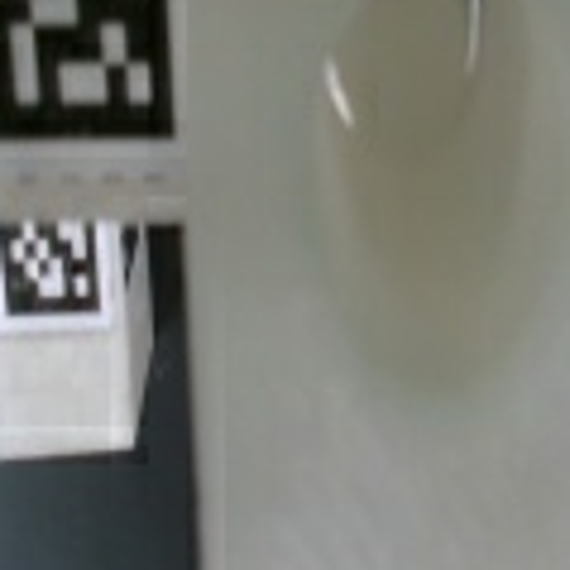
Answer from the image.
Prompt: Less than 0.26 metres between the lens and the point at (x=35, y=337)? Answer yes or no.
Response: Yes

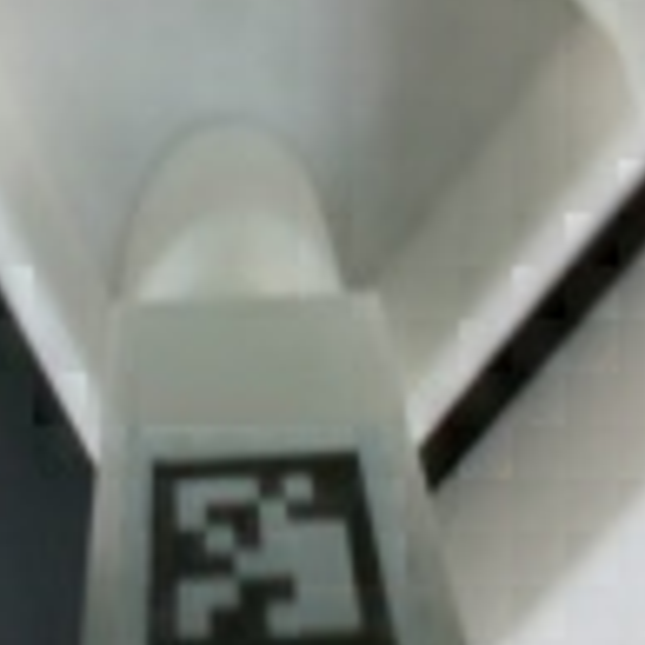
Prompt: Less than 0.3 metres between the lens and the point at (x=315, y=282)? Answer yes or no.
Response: Yes

